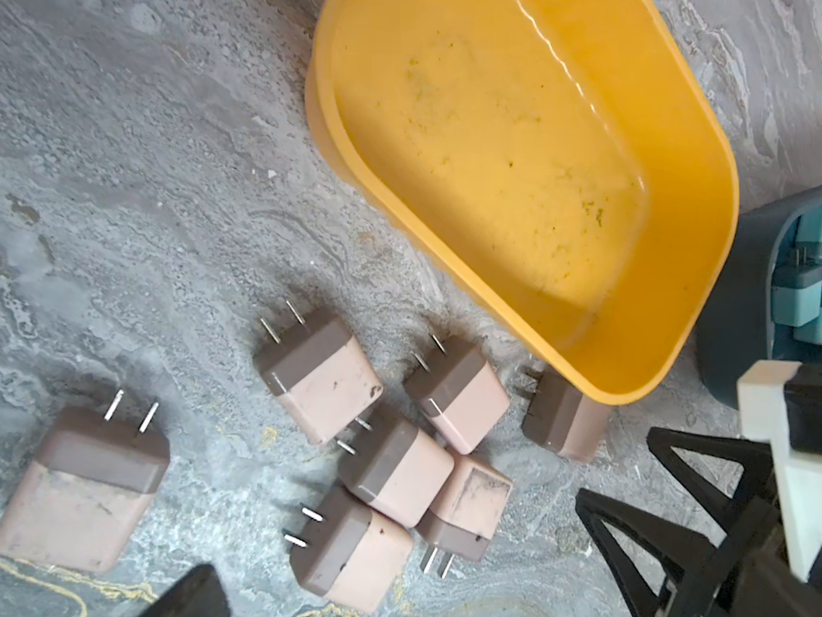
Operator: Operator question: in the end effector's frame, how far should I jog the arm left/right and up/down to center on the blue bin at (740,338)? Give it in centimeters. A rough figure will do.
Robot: Right: 18 cm; down: 11 cm.
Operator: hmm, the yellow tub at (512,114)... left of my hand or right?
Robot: Right.
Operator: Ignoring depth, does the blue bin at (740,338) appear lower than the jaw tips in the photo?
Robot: No.
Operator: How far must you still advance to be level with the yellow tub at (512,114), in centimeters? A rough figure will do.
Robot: 24 cm.
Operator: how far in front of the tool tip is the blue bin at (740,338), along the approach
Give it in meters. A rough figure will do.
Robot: 0.25 m.
